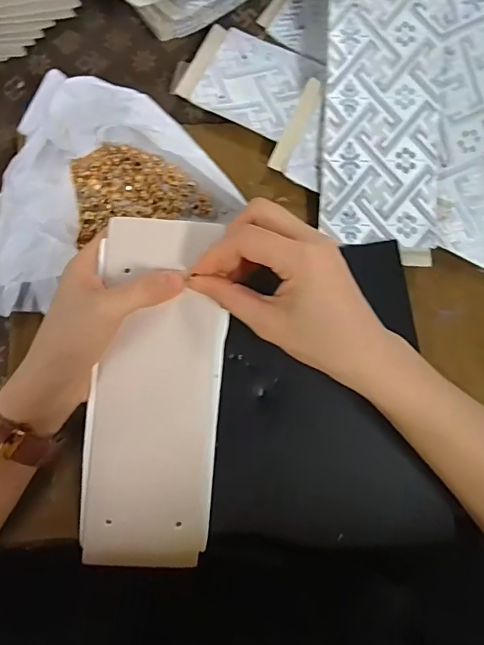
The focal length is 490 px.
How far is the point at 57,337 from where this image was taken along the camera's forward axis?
0.30 meters

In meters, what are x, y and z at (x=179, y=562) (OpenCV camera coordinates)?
(-0.045, 0.166, 0.373)

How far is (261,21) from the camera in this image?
0.42 metres

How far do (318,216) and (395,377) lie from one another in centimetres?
14.5

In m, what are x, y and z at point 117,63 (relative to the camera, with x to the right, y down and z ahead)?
(-0.112, -0.234, 0.409)

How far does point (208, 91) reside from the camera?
398 millimetres

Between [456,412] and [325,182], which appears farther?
[325,182]

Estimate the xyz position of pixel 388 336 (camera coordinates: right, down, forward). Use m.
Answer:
(0.090, 0.006, 0.315)

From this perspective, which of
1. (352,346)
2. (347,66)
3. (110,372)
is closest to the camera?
(352,346)

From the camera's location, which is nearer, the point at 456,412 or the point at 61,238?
the point at 456,412

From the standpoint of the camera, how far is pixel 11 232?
35.1cm

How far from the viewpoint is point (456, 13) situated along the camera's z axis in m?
0.38

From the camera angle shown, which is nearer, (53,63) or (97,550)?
(97,550)

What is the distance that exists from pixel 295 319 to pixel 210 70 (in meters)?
0.25

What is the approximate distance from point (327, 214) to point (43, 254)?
22.1cm

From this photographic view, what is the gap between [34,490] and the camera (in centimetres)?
36.2

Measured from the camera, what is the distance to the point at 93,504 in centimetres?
35.2

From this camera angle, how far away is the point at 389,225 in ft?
1.27

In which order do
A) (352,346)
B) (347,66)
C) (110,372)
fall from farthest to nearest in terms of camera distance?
1. (347,66)
2. (110,372)
3. (352,346)

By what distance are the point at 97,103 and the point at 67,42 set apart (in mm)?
109

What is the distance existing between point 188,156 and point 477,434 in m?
0.27

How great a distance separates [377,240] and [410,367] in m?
0.12

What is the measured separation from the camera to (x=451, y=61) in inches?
15.05
